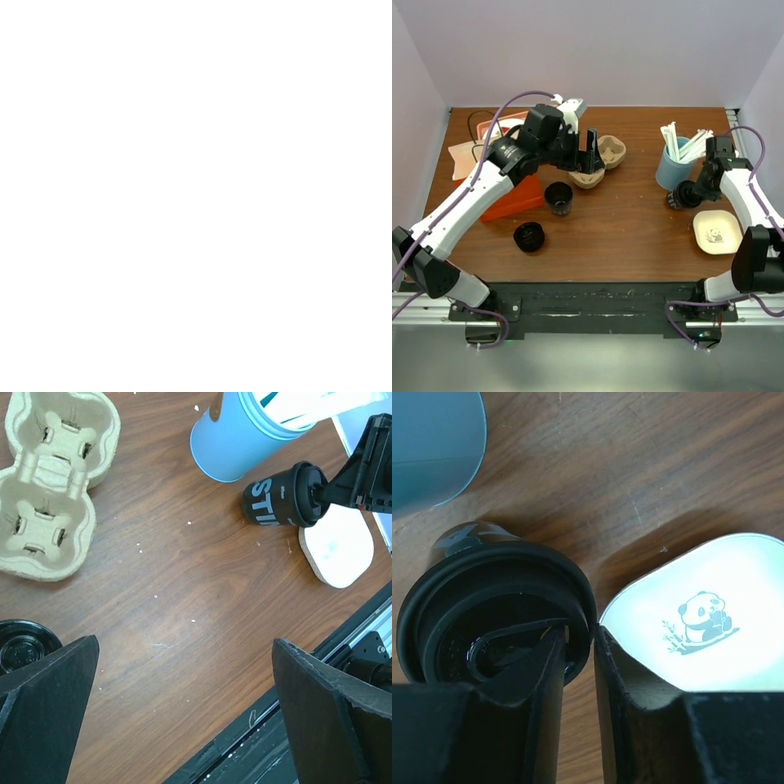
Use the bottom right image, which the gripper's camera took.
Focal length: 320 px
Question: How much does the wrist need to advance for the fingertips to be even with the little white panda-print dish at (722, 604)?
Answer: About 68 mm.

Question: Give me the side offset to the little white panda-print dish at (722, 604), measured from the fingertips.
Answer: It's 109 mm to the right.

